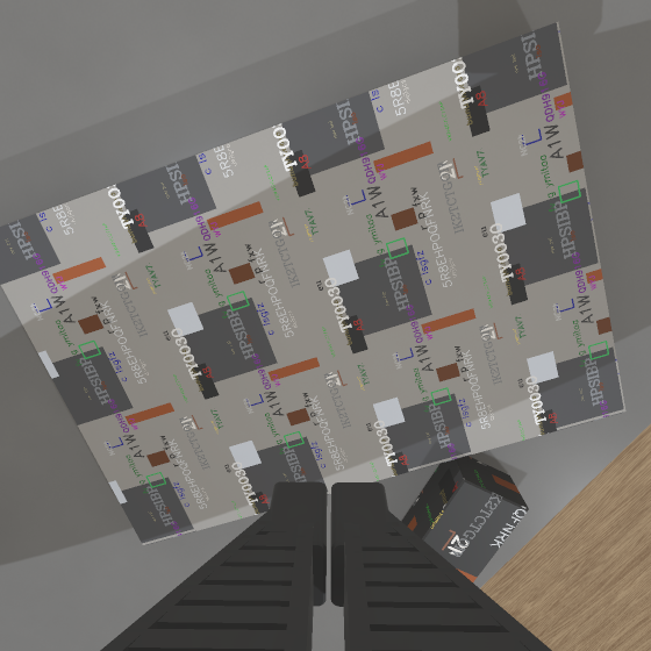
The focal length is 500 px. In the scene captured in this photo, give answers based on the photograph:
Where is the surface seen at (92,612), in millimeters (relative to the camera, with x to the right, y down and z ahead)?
(-132, 163, 286)

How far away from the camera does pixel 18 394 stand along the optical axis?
244mm

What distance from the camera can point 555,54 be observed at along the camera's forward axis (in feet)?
0.596

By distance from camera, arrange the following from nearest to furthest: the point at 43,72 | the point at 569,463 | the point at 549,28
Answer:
the point at 549,28
the point at 43,72
the point at 569,463

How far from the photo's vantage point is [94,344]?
219 mm

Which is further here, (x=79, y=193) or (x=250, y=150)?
(x=79, y=193)

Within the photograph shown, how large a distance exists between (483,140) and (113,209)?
14.7 cm

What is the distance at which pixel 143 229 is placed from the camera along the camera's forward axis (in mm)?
203

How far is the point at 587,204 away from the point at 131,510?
0.245 m

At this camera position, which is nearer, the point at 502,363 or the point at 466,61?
the point at 466,61

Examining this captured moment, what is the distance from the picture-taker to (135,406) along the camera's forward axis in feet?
0.747

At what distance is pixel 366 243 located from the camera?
204 mm

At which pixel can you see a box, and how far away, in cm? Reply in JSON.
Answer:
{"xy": [466, 513], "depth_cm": 22.9}

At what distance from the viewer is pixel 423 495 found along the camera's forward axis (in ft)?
0.829

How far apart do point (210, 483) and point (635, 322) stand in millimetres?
210

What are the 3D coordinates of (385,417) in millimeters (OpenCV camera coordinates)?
(27, 42, 228)

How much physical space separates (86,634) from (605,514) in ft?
3.232

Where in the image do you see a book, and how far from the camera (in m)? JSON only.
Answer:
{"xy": [329, 294], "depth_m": 0.210}

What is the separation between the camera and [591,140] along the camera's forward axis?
8.09 inches
